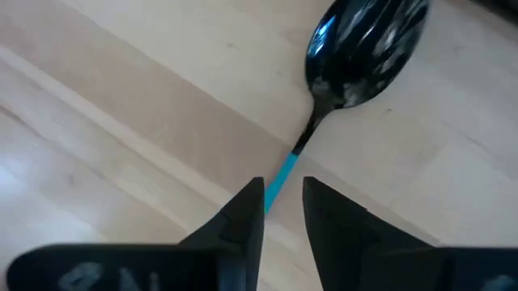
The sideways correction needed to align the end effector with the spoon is 36 mm right.
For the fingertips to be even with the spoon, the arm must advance 23 mm.
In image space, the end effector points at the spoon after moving up.
